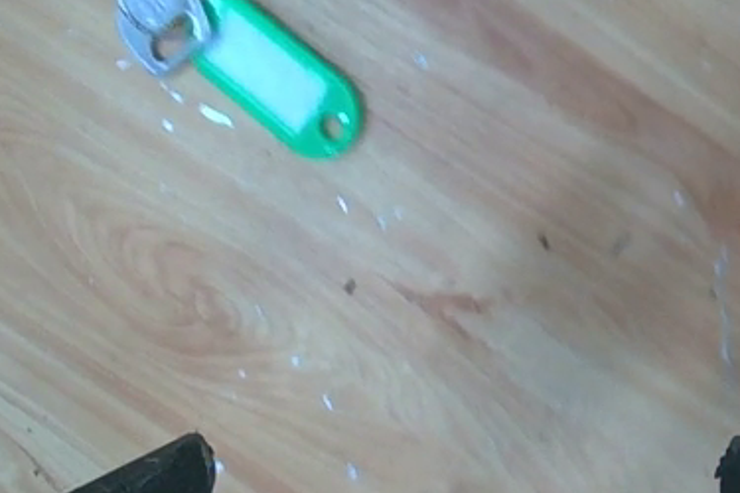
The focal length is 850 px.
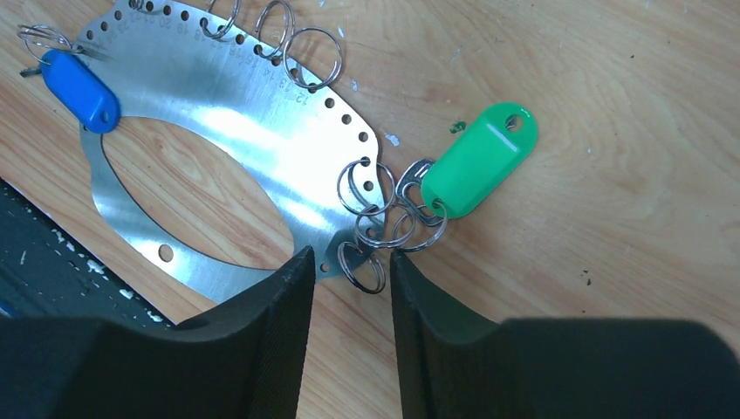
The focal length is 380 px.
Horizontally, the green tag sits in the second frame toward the right.
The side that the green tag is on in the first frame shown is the left.
